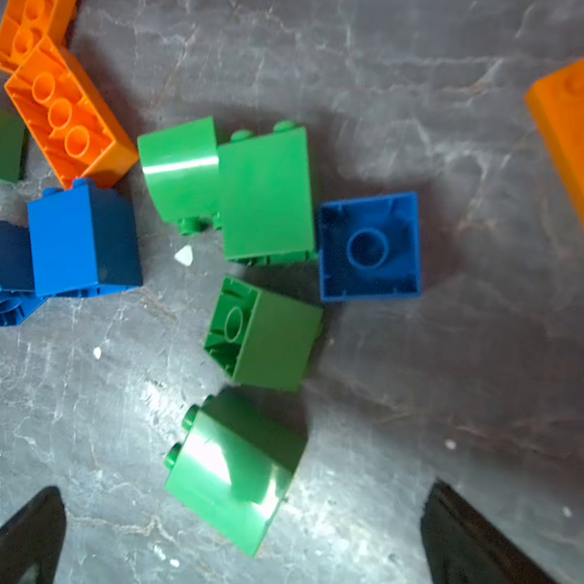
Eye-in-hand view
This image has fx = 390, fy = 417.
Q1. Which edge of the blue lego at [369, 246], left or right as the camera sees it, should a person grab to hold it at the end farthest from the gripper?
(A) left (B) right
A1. (B) right

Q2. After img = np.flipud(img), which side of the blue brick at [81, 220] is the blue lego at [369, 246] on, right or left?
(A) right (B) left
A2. (A) right

